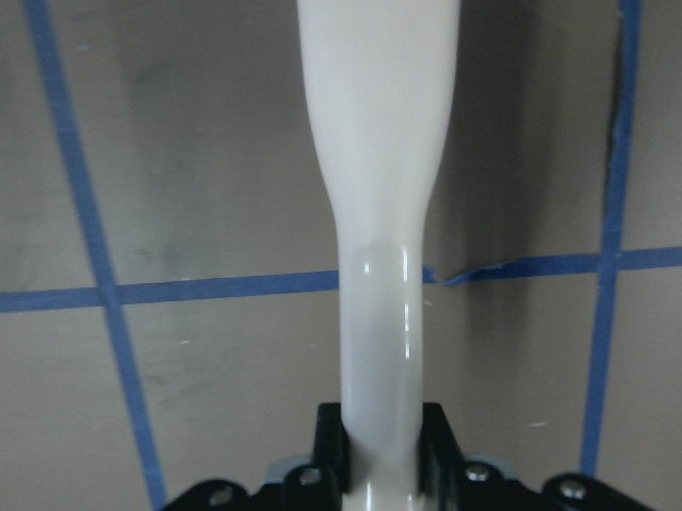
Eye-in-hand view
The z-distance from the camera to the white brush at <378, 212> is 13.2cm.
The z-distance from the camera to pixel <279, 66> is 21.3cm.
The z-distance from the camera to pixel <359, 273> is 13.5cm.
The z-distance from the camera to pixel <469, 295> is 24.9cm.
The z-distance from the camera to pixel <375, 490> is 14.0cm.
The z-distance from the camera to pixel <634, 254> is 24.4cm.
